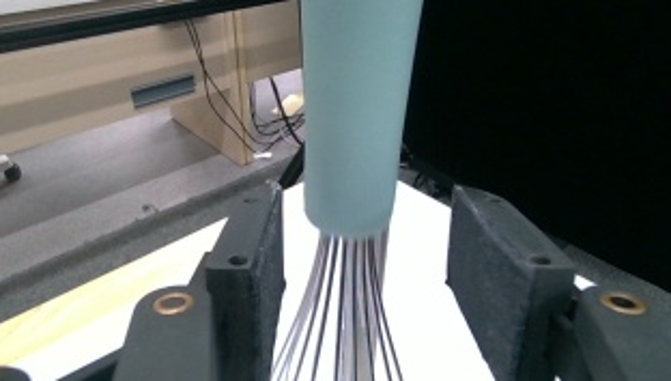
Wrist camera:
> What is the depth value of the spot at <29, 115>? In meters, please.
About 1.239 meters from the camera.
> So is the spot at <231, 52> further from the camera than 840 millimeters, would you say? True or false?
true
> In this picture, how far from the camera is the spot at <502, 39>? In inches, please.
Its depth is about 35.8 inches.
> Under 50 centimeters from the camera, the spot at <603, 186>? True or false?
false
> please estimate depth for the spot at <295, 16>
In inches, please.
Approximately 65.0 inches.
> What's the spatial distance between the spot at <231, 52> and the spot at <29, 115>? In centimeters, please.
Close to 64.0 centimeters.
